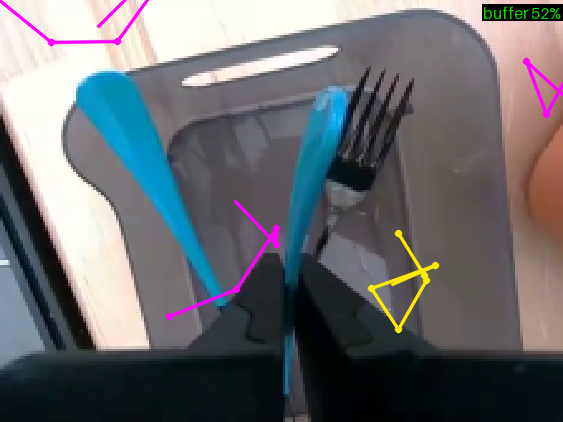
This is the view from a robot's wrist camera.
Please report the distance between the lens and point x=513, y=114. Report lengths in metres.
0.199 m.
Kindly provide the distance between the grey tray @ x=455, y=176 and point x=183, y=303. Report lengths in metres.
0.166 m.
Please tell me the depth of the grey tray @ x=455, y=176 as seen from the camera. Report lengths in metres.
0.205 m.
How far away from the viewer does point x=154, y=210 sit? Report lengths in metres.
0.216 m.
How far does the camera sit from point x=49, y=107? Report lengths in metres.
0.208 m.
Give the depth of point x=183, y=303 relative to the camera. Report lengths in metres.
0.223 m.
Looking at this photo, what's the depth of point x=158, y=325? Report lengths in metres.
0.226 m.
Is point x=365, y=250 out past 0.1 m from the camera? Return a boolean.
True
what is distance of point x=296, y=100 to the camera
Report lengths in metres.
0.201 m.
